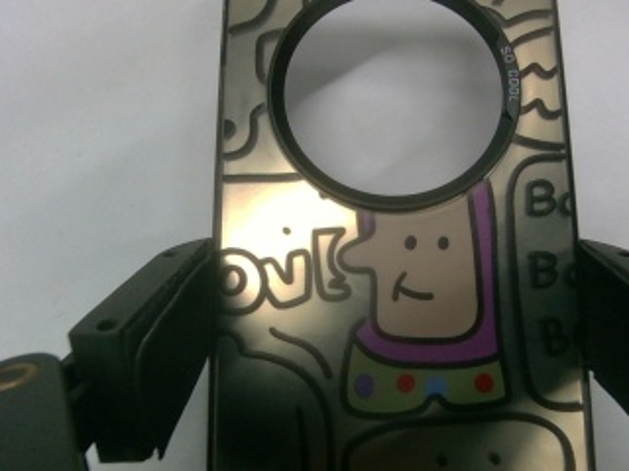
Input: So how far away from us is the flat cartoon-printed phone case at <396, 244> in this picture?
Output: 8.3 centimetres.
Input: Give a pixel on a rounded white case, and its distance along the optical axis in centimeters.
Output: I can't see the rounded white case here.
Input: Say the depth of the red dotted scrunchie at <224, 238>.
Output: I don't see any red dotted scrunchie in this image.
